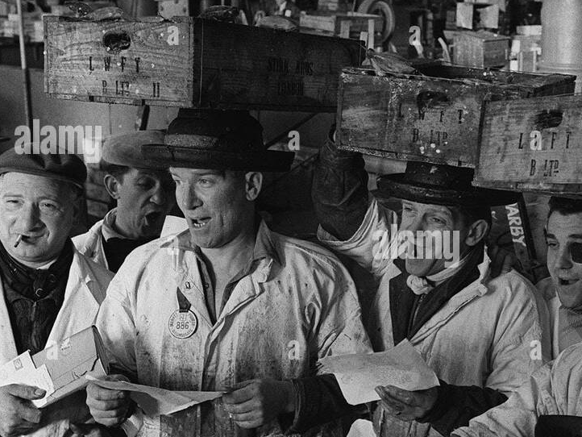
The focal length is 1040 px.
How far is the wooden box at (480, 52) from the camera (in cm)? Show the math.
Opposite edges: (451, 47), (509, 51)
Real size ≈ 39.2 cm
Size in pixels = √((509 − 451)² + (51 − 47)²) = 58 px
Distance = focal length × real size / size in pixels = 1040 × 39.2 / 58 = 702.9 cm
